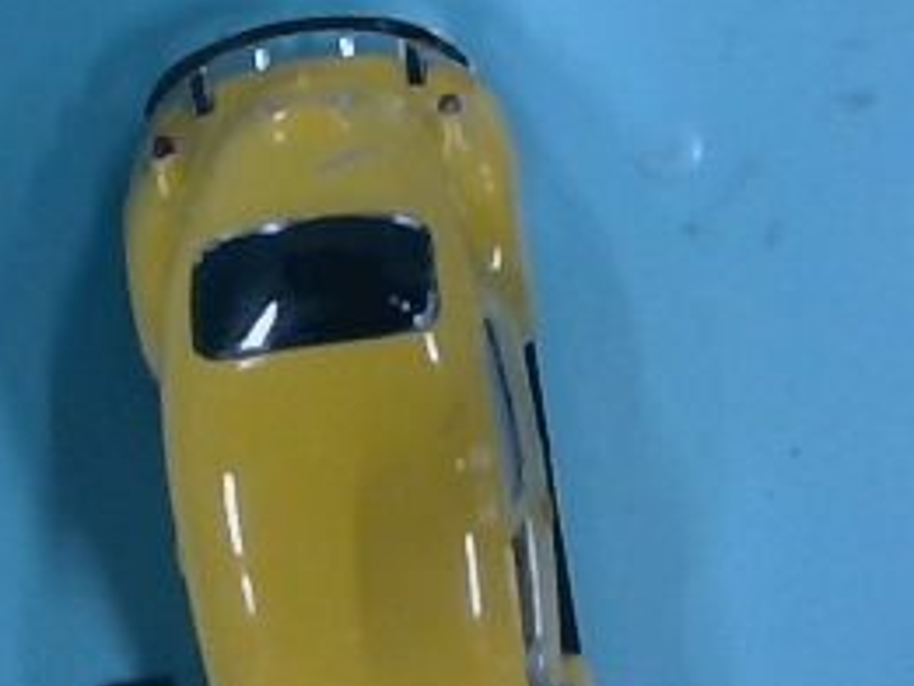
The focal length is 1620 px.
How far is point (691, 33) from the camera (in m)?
0.206
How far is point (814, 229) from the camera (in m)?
0.210
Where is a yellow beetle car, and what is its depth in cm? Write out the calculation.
Pixel: (320, 218)
Endpoints: (176, 526), (550, 470)
Span in pixels = sqrt((550 - 176)^2 + (526 - 470)^2) = 378 px
Real span: about 4.2 cm
Distance = focal length * real span / span in pixels = 1620 * 4.2 / 378 = 18.0 cm
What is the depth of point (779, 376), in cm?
21.3
